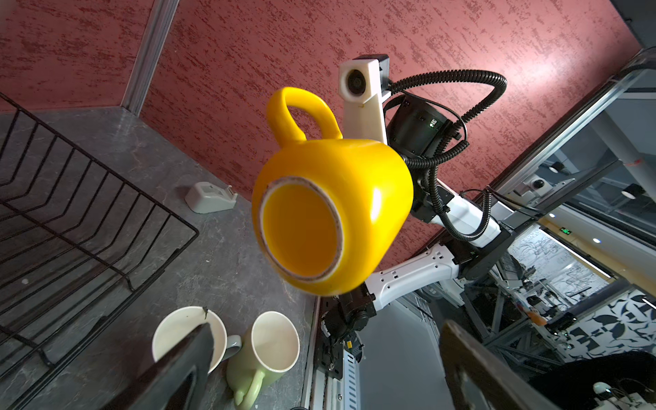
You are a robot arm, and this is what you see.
Q1. How distant is the yellow mug at 333,190 from the gripper fingertips? Roughly is fine. Write numbers in words.
A1. fifty-seven millimetres

